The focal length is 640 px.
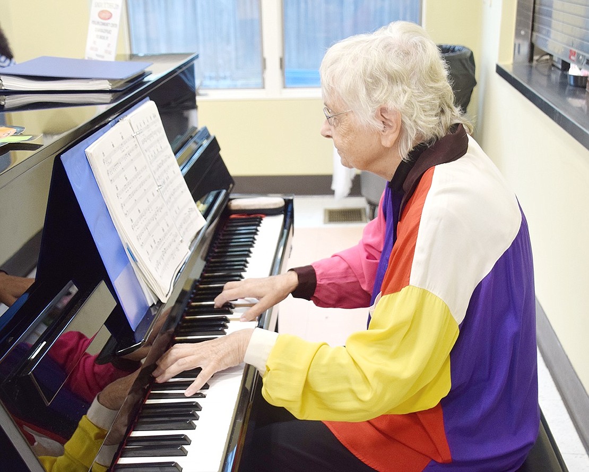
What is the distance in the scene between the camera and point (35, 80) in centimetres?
159

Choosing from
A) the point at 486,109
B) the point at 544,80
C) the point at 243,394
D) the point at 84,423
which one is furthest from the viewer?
the point at 486,109

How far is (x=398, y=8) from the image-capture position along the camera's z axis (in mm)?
4555

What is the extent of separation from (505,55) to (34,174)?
10.6 feet

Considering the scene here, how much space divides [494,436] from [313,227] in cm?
300

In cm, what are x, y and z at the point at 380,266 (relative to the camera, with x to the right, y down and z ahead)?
(20, 7, 146)

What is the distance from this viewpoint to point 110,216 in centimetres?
130

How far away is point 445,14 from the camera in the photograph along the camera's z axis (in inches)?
170

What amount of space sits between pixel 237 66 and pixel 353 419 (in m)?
3.94

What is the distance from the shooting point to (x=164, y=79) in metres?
1.93

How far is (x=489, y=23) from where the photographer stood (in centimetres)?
400

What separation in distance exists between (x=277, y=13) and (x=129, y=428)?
3.81m

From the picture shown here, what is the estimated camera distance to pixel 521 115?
3143 mm

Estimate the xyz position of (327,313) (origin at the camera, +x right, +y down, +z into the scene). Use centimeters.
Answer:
(17, 38, 318)

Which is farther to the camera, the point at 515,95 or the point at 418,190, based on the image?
the point at 515,95

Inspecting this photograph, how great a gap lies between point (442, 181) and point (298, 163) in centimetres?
359

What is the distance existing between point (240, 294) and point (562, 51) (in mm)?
2203

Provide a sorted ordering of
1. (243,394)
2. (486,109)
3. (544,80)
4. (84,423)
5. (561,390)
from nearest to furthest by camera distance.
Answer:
1. (84,423)
2. (243,394)
3. (561,390)
4. (544,80)
5. (486,109)

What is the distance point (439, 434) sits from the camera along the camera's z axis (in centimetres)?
127

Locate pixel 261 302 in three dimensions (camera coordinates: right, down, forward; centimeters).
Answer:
(-8, 17, 162)

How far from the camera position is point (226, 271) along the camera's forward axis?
71.3 inches

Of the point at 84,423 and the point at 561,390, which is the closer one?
the point at 84,423

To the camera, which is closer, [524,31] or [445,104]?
[445,104]
